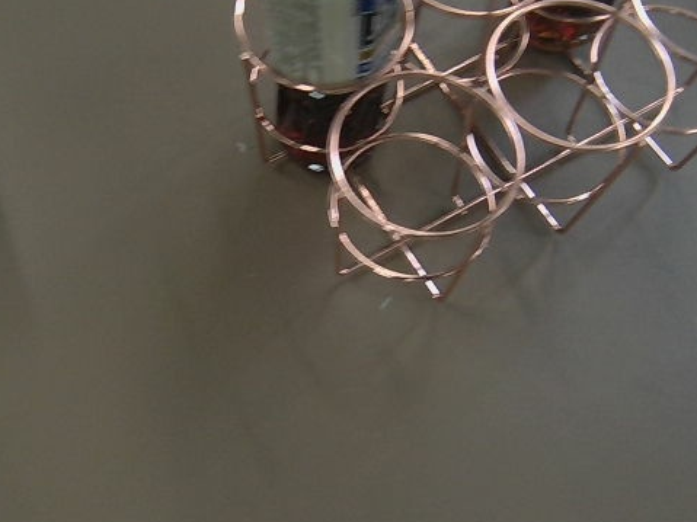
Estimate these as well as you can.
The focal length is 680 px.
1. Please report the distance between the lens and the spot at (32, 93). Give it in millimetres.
approximately 441 mm
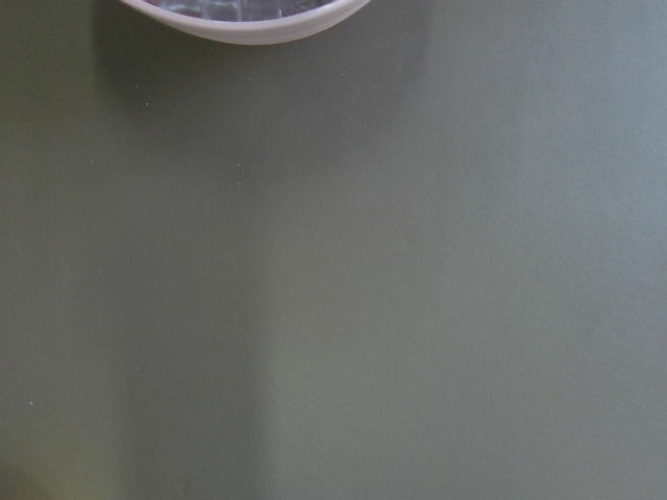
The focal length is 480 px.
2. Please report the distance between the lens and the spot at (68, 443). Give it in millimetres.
approximately 309 mm
